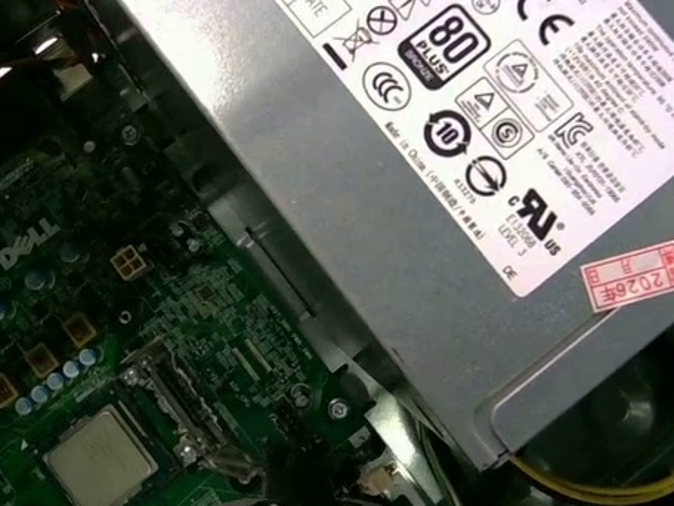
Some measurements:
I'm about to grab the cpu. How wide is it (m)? 0.033 metres
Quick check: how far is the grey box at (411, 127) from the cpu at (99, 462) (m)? 0.181 metres
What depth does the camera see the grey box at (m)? 0.085 metres
